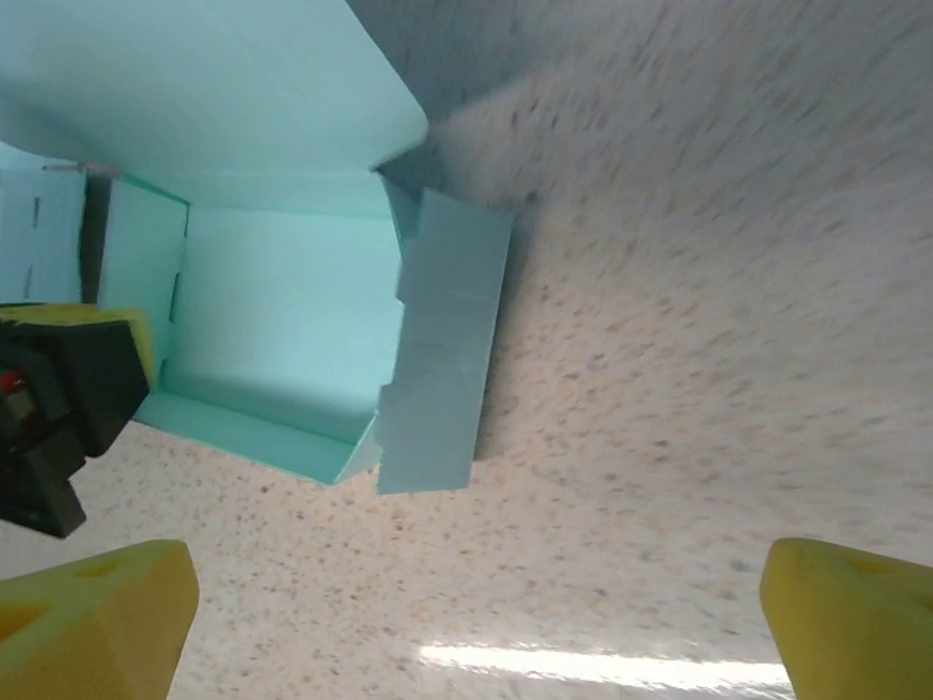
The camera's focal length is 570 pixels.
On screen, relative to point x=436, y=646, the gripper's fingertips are higher.
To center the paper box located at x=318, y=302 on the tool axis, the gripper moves 7 centimeters to the left and 2 centimeters down.
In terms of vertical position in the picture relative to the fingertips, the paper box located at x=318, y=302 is further up.
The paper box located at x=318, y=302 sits 19 centimeters from the gripper's fingertips.
